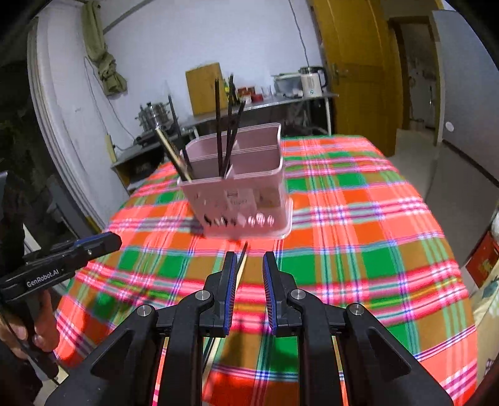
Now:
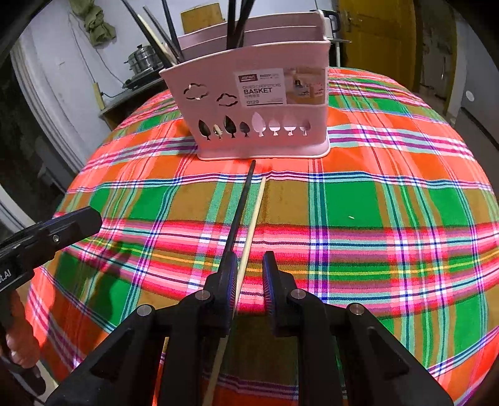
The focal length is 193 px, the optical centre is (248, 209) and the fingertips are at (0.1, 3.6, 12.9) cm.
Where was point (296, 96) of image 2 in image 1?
[262, 205]
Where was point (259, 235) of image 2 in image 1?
[240, 288]
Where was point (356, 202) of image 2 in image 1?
[300, 269]
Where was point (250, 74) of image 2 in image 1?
[233, 193]
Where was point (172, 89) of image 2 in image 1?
[186, 196]
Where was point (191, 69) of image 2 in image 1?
[197, 187]
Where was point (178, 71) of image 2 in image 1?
[190, 187]
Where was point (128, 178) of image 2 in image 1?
[153, 246]
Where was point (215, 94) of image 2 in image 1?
[213, 201]
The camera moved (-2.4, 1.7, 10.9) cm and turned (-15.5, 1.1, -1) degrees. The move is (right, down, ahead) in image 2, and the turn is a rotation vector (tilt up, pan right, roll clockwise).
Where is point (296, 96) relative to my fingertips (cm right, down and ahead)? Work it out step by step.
Same point in image 1: (262, 205)
Lens distortion: too large to triangulate
Depth ≈ 13.0 cm
Right of the camera ≈ 3.8 cm
Down from the camera ≈ -9.0 cm
Offset = (right, down, depth) - fingertips = (3.8, -9.0, 13.0) - (0.1, 3.6, 12.9) = (3.7, -12.6, 0.1) cm
Between the fingers? no
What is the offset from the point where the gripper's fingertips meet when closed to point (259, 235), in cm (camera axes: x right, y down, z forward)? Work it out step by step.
Same point in image 1: (240, 288)
Lens distortion: small
With the camera's turn undone = (240, 288) rotated by (15.5, -1.1, 1) degrees = (236, 232)
Disparity in x = 236 - 259 = -23 px
Pixels from centre = 236 - 248 = -12 px
Depth = (focal length · move right - pixels from centre · move ahead) / disparity = (193 · (-2.4) - (-12) · 10.9) / (-23) = (-463.2 - (-130.8)) / (-23) = -332.4 / (-23) = 14.5 cm
Right of the camera = (x - centre x) · depth / focal length = (259 - 248) · 14.5 / 193 = 0.8 cm
Down from the camera = (y - centre y) · depth / focal length = (235 - 209) · 14.5 / 193 = 2.0 cm
Offset = (right, down, depth) - fingertips = (0.8, 2.0, 14.5) - (0.1, 3.6, 12.9) = (0.7, -1.6, 1.6) cm
Between the fingers? no
